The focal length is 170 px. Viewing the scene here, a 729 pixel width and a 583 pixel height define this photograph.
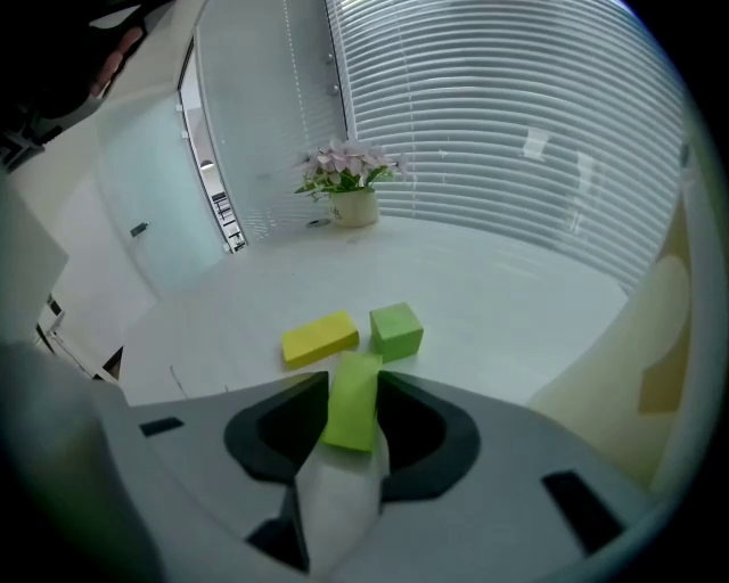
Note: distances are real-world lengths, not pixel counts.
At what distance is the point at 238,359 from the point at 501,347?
0.248 meters

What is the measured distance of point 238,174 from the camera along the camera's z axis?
0.742 meters

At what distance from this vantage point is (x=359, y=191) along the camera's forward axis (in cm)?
32.6

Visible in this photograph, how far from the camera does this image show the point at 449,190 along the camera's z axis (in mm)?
323

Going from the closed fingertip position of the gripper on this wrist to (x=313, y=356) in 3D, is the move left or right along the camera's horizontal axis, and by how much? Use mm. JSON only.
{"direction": "left", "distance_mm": 32}

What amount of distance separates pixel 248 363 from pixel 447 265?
26.3 centimetres

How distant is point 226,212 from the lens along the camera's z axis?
1.669m

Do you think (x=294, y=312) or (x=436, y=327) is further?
(x=294, y=312)

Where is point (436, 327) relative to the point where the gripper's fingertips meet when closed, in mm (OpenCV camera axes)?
(77, -16, 45)

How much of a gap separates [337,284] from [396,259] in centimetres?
9.7

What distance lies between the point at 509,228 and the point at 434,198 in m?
0.178

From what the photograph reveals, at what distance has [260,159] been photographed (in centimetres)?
58.5

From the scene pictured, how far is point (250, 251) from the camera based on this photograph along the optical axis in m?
0.366

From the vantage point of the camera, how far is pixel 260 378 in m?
0.127

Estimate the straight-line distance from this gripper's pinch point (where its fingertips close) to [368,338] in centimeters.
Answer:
4.7

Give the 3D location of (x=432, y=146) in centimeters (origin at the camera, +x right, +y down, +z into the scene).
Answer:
(14.8, -29.9, 28.6)

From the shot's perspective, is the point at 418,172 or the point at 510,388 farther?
the point at 418,172

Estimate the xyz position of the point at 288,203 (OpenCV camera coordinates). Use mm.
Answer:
(-306, -357, 648)

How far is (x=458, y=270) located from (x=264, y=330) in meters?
0.251

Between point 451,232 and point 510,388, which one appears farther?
point 451,232

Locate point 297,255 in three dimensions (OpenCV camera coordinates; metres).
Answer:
(-0.118, -0.060, 0.303)

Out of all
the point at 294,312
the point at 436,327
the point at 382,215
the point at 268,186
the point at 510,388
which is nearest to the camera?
the point at 510,388

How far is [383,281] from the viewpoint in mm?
214

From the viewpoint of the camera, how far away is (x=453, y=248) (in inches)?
10.23

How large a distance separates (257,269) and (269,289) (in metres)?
0.088

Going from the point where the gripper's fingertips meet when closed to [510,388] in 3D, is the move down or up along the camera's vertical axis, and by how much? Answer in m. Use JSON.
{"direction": "down", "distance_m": 0.024}

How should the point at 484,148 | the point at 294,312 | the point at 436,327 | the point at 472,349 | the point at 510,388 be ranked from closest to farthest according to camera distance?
1. the point at 510,388
2. the point at 472,349
3. the point at 436,327
4. the point at 294,312
5. the point at 484,148
